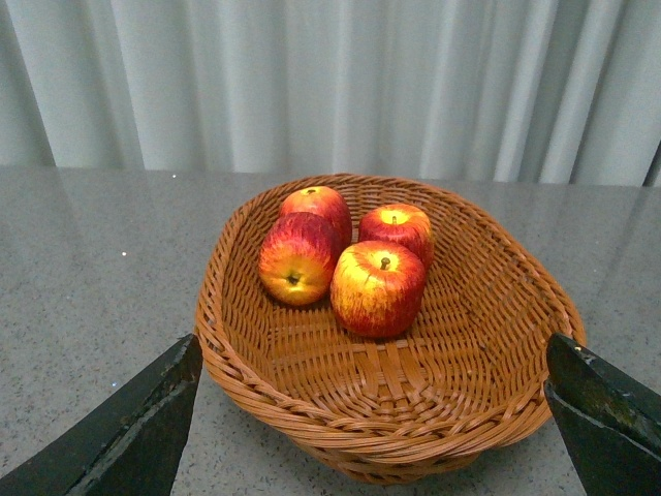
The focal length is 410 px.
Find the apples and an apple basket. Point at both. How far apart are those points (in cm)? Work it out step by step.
Apples: at (379, 288), depth ≈ 27.7 cm
Apple basket: at (465, 383), depth ≈ 27.1 cm
Difference across the image ≈ 8.4 cm
Depth difference = 27.7 - 27.1 = 0.6 cm
Straight-line distance = sqrt(difference across the image^2 + depth difference^2) = sqrt(8.4^2 + 0.6^2) = 8.4 cm
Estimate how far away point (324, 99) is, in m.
0.631
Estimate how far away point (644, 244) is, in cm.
47.9
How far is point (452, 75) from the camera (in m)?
0.595
